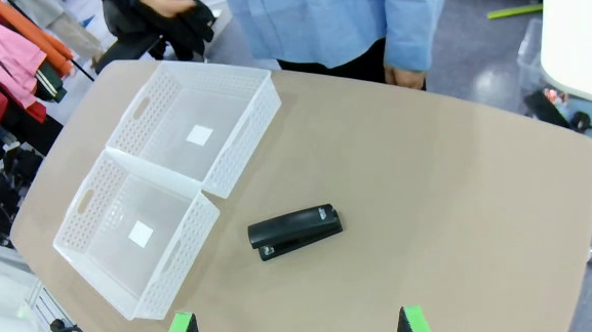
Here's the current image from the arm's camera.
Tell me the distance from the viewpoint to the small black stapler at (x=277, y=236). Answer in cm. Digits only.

46.4

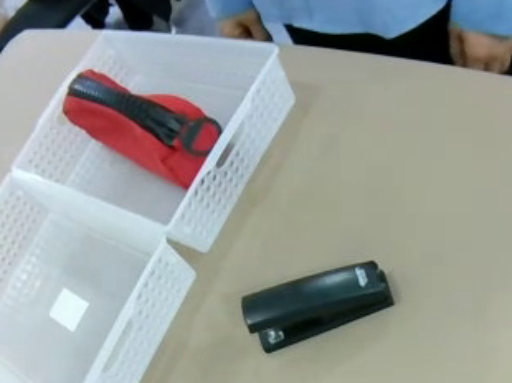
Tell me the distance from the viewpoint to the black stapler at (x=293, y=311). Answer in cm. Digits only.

46.3

